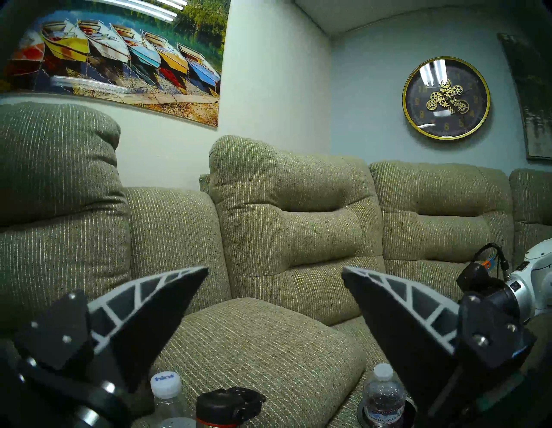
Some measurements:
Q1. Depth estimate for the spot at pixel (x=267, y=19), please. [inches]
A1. 45.8

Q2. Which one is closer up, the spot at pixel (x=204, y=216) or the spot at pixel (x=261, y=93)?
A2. spot at pixel (x=204, y=216)

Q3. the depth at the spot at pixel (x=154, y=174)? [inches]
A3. 31.7

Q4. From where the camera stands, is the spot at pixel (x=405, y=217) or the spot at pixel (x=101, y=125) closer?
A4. spot at pixel (x=101, y=125)

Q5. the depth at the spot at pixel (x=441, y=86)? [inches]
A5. 45.1

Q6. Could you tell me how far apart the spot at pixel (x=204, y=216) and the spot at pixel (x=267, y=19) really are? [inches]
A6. 53.7

